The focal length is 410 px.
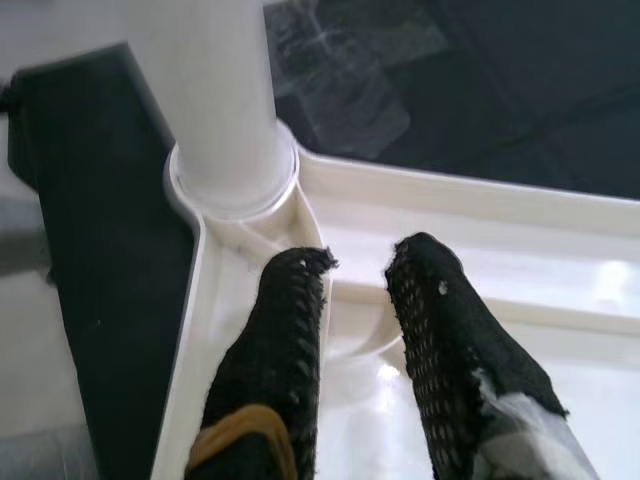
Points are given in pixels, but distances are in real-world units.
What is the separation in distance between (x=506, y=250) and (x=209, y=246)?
0.161 m

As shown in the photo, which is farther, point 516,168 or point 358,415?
point 516,168

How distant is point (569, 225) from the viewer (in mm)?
236

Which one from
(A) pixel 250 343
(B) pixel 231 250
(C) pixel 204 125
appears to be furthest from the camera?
(B) pixel 231 250

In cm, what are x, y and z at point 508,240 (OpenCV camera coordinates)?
(10.8, 0.3, 23.0)

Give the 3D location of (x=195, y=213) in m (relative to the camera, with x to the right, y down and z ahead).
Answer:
(-0.060, -0.010, 0.195)

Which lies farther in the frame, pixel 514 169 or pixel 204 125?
pixel 514 169

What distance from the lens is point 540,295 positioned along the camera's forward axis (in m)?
0.207

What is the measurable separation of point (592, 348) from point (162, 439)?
199 mm

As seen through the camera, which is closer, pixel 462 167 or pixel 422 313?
pixel 422 313

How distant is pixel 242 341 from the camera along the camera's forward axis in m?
0.066

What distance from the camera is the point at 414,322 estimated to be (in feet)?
0.264

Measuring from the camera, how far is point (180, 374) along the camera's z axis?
16.6 cm

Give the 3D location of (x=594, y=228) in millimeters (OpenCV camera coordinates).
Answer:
(160, -3, 233)

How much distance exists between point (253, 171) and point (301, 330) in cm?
12.1

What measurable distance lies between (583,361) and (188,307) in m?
0.189

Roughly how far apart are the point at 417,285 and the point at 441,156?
0.171 metres

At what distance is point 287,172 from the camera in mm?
200

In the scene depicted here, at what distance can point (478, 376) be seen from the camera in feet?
0.194

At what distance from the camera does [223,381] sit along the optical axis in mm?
62

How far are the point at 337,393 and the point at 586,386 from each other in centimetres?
12.2

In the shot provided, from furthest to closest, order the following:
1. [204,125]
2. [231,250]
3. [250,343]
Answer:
[231,250] → [204,125] → [250,343]

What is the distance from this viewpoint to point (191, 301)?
177mm
